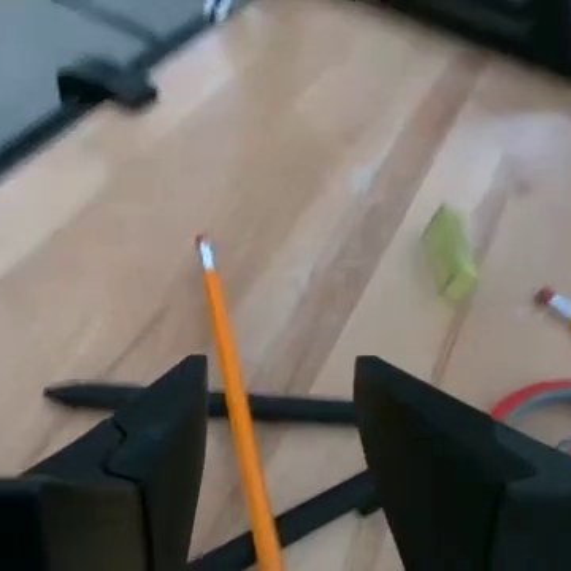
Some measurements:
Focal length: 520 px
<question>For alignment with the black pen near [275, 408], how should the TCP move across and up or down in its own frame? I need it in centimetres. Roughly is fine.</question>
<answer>1 centimetre right, 6 centimetres down</answer>
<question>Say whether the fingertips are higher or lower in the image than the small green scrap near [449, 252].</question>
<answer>Lower</answer>
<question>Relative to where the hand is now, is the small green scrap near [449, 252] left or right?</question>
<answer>Right</answer>
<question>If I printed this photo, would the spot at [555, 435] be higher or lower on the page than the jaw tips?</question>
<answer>Lower</answer>
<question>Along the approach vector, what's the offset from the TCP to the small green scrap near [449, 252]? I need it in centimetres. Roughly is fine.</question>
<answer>Roughly 14 centimetres</answer>
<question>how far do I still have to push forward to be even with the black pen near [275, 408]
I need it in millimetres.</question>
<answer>Roughly 72 millimetres</answer>
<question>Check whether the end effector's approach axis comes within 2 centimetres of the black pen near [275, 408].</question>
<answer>No</answer>
